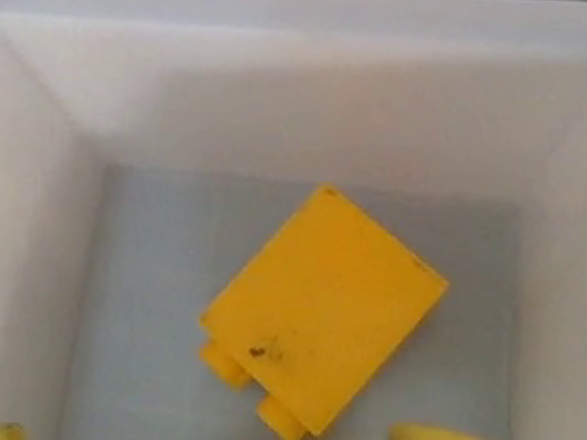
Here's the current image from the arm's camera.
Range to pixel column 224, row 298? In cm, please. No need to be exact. 17
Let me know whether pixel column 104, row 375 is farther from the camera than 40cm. no
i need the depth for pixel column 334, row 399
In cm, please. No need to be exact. 16
